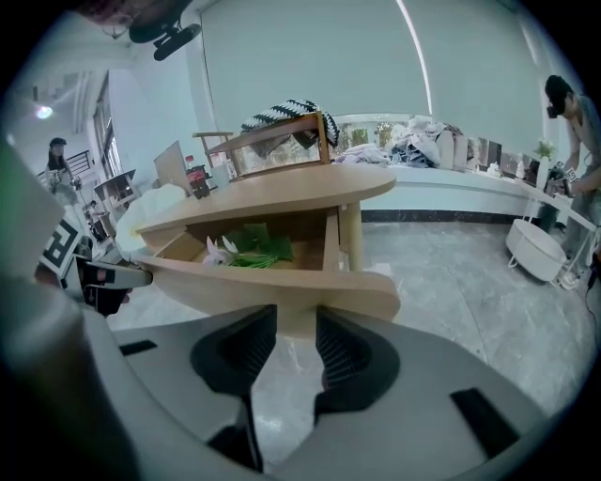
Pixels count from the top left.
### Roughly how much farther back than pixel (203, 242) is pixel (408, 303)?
~98 millimetres

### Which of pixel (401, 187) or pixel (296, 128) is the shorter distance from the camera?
pixel (296, 128)

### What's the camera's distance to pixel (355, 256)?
~288 millimetres

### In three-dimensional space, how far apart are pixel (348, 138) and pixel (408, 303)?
~1250 millimetres

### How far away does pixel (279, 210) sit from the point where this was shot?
~201 millimetres

